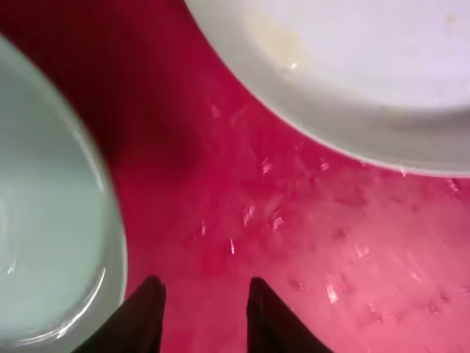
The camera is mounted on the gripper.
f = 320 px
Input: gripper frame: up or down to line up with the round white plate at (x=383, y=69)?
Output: up
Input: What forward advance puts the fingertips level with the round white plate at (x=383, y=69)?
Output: 40 millimetres
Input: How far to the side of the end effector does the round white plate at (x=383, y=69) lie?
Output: right 61 millimetres
